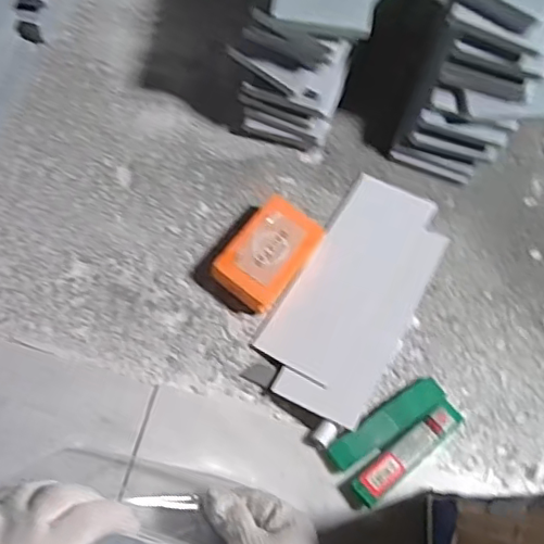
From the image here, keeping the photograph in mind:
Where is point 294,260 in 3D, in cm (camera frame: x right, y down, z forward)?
(1.9, -1.0, 57.2)

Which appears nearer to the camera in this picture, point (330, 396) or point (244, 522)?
point (244, 522)

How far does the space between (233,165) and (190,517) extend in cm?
33.4

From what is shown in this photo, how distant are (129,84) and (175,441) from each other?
0.37 m

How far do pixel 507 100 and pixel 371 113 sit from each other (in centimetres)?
13.5

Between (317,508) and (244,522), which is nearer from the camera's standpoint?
(244,522)

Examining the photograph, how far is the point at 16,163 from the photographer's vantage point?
1.945ft

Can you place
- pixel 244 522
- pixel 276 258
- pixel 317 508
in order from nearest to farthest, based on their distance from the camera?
pixel 244 522 < pixel 317 508 < pixel 276 258

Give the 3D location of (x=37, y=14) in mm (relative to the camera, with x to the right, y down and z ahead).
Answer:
(-233, -254, 609)

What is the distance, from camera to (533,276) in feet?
2.03

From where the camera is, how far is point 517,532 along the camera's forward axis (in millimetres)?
358

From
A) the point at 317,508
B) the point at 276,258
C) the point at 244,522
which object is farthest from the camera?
the point at 276,258

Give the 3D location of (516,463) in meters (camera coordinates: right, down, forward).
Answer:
(0.205, 0.164, 0.548)

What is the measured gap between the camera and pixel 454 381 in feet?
1.86

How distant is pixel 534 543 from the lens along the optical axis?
0.34 m

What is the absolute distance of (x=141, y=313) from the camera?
0.56m

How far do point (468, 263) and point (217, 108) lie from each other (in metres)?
0.29

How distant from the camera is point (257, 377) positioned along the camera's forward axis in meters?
0.55

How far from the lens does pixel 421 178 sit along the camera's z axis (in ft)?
2.10

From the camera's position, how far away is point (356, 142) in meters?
0.65

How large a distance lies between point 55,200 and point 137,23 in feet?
0.74

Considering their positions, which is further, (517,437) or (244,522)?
(517,437)

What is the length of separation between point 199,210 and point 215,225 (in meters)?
0.02
